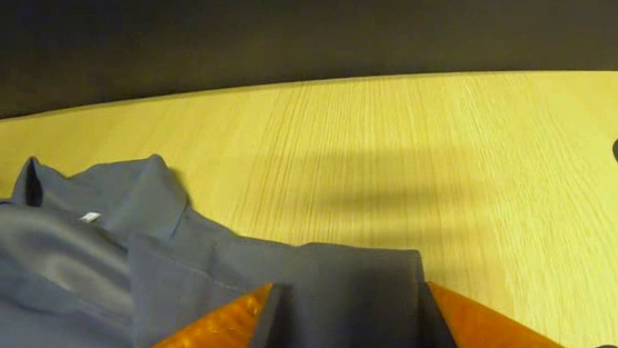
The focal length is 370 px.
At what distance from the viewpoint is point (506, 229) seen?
0.181 meters

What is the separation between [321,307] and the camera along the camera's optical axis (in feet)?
0.527

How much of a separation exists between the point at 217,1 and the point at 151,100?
0.169 metres

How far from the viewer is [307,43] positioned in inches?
10.87

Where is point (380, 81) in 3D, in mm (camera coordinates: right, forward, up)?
(64, 304, 93)

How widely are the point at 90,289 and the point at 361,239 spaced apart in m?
0.179

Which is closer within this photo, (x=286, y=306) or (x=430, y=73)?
(x=286, y=306)

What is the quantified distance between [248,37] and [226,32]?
0.019 metres

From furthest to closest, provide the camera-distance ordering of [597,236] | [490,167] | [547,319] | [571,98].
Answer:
[571,98] → [490,167] → [597,236] → [547,319]

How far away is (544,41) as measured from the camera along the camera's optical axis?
0.785ft

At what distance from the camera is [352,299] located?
0.162m

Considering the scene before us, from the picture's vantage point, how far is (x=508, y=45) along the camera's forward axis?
0.824 ft

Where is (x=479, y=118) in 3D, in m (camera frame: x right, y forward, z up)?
(0.131, 0.249, 0.047)

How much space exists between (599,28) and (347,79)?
0.809 ft

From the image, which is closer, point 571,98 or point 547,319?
point 547,319

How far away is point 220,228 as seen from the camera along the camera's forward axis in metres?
0.221

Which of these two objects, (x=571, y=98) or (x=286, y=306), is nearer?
(x=286, y=306)

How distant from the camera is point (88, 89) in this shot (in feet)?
1.135

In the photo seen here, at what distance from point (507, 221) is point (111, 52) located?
0.363 m

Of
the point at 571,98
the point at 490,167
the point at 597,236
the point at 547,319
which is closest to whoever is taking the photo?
the point at 547,319

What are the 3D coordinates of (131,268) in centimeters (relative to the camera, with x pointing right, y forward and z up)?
(-10.8, 19.3, -6.7)

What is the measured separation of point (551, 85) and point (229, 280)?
0.312 m

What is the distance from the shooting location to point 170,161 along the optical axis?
0.285 metres
